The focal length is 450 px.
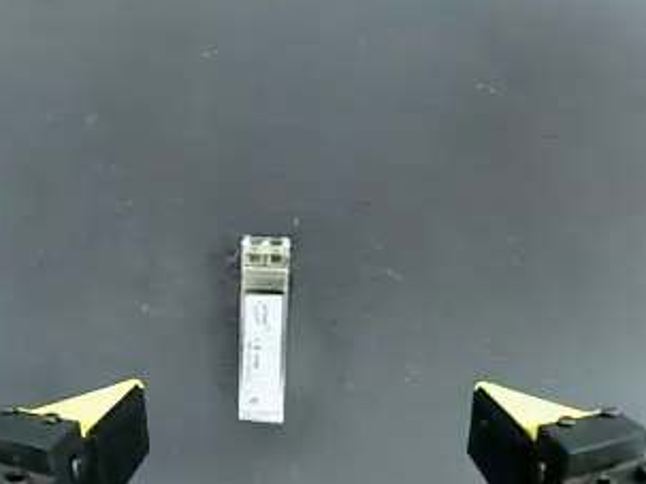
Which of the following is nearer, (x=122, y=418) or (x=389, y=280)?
(x=122, y=418)

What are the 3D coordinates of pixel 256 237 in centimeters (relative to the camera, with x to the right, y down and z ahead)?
(-2.0, -0.1, 13.7)

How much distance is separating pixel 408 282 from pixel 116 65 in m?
0.12

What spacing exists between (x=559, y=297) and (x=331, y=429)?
0.293 feet

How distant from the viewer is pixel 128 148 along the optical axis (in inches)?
5.38

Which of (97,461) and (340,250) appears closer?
(97,461)

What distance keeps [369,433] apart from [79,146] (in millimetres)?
135

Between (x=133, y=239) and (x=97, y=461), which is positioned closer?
(x=97, y=461)

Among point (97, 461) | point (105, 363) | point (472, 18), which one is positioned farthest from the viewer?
point (472, 18)

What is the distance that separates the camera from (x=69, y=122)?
13.5 centimetres

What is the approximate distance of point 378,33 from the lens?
0.484 feet

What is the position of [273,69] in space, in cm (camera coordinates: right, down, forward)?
(-1.6, -5.8, 14.3)

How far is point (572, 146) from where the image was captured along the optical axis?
149mm

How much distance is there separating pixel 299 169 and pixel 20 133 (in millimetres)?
104

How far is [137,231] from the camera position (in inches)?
5.29

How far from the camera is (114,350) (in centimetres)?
12.9

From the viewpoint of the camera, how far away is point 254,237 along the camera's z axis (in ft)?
0.43

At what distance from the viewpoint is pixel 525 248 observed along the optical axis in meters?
0.14

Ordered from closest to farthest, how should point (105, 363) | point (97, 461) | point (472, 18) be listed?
1. point (97, 461)
2. point (105, 363)
3. point (472, 18)

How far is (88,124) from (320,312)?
0.10 metres

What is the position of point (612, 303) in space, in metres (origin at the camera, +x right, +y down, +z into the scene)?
(0.110, 0.024, 0.143)

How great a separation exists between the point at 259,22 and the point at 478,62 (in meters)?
0.08

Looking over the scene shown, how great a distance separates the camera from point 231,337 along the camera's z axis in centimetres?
13.4
